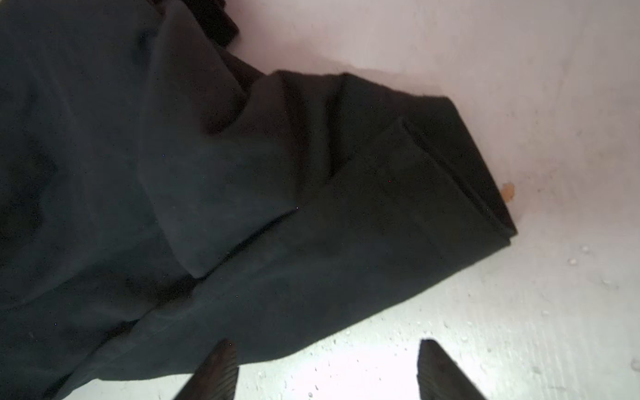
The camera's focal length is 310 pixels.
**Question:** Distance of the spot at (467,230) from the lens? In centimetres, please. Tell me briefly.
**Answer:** 13.8 centimeters or so.

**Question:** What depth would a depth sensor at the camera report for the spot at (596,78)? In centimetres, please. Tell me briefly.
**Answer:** About 11.9 centimeters from the camera.

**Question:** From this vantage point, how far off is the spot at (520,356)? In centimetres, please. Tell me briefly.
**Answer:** 14.0 centimeters, roughly.

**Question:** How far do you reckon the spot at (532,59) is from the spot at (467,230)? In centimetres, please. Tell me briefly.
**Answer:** Around 7.3 centimeters, point to point.

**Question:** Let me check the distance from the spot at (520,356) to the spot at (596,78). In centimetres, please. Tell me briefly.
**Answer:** Looks like 11.3 centimeters.

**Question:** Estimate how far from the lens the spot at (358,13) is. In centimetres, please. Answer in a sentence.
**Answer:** It's roughly 15.4 centimeters from the lens.

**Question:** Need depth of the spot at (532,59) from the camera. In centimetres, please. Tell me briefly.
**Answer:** 12.7 centimeters or so.

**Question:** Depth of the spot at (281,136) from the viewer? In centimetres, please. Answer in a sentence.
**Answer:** The spot at (281,136) sits about 13.5 centimeters away.

